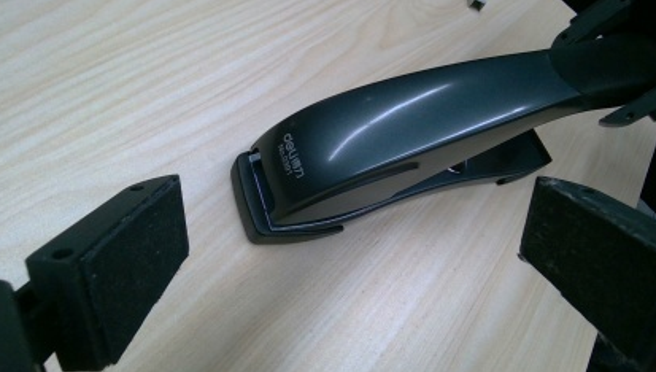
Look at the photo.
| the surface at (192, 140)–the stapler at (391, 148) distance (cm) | 11.2 |
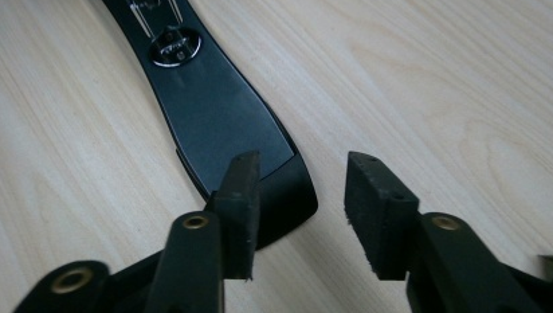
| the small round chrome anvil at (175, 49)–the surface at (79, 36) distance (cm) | 7.1 |
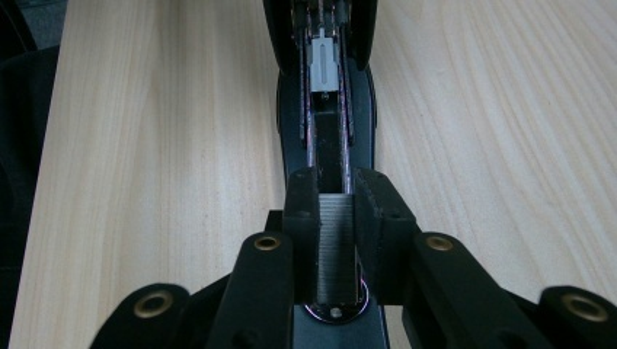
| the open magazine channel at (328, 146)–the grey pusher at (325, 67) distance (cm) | 4.2 |
